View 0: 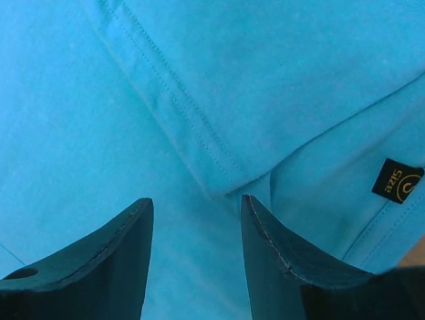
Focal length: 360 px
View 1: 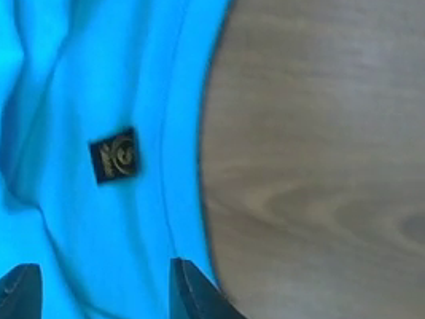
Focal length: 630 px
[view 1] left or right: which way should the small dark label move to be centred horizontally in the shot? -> right
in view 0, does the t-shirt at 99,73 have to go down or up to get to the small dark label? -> down
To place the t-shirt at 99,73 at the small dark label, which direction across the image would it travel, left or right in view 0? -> right
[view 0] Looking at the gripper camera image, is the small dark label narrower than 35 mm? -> yes
